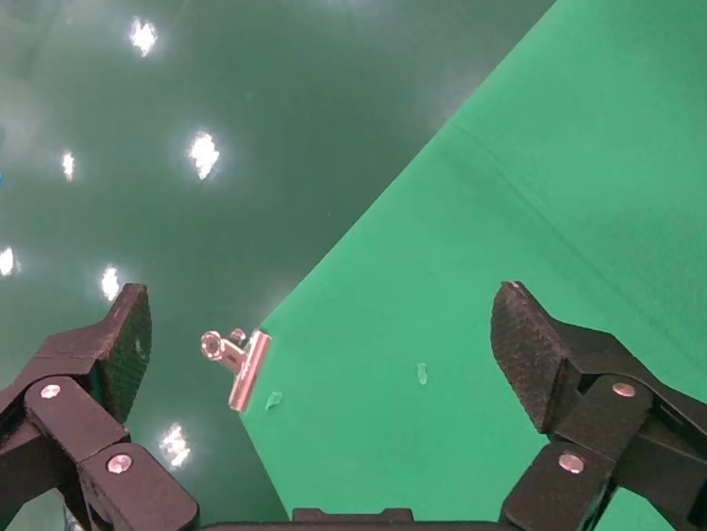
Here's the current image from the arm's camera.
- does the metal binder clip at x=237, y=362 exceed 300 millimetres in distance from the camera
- Yep
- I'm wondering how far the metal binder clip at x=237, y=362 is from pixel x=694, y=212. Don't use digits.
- Three hundred forty-five millimetres
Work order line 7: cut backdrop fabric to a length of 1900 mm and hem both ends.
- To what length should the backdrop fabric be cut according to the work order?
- 1900 mm
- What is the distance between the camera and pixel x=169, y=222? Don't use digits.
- Five hundred twenty-eight millimetres
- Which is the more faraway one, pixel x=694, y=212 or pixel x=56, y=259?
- Pixel x=56, y=259
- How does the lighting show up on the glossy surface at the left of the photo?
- It shows up as several bright white reflected spots.
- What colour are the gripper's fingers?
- The gripper's fingers are black.
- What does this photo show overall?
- A two-fingered black gripper is open above a bright green sheet lying on a darker, glossy green surface. A shiny metal clip is attached at a corner of the sheet. Bright spots of light reflect off the glossy surface.
